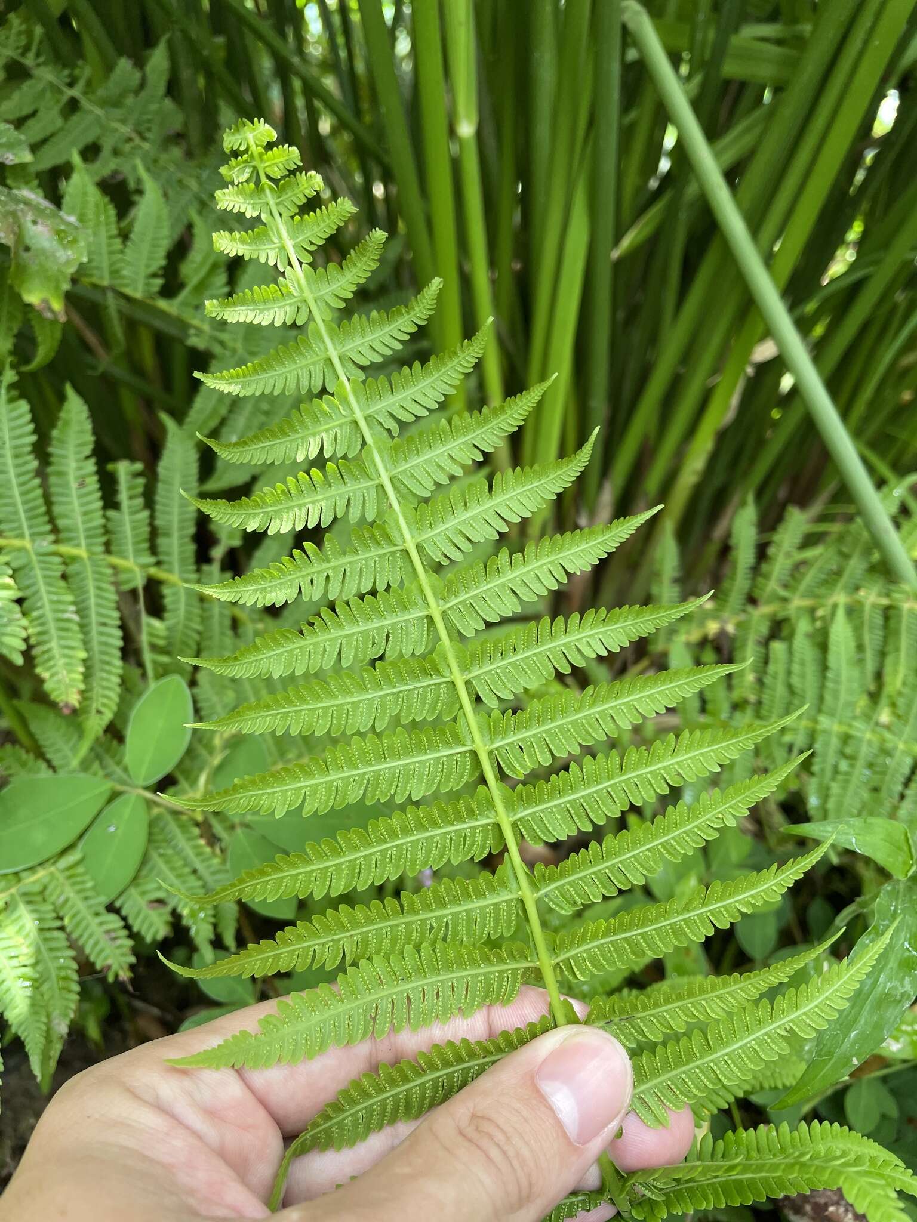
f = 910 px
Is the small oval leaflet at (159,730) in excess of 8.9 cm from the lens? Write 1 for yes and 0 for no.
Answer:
1
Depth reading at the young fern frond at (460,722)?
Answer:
Close to 15.9 cm.
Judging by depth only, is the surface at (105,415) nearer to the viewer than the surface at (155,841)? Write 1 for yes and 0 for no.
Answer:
0
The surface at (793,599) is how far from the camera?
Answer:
Approximately 27.0 cm.
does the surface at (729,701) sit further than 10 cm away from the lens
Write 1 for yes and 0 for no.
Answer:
1
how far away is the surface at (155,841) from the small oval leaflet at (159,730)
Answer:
Straight line: 2.8 cm.
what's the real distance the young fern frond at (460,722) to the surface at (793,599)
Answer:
Best guess: 15.0 cm.
